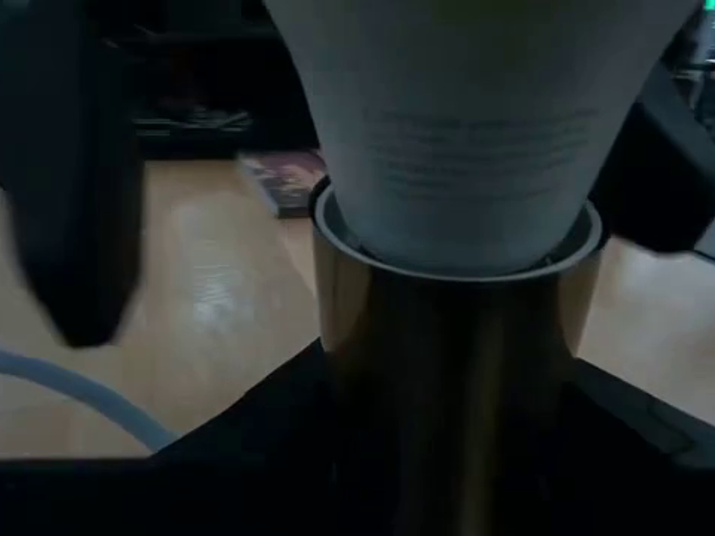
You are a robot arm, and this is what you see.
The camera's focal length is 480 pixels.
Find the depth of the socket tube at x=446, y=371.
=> 6.4 cm
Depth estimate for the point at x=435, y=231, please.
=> 5.8 cm
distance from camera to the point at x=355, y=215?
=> 6.3 cm
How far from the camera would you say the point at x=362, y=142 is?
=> 5.5 cm
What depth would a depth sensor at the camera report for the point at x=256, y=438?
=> 6.3 cm
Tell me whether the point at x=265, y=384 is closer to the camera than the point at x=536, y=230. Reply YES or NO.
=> NO
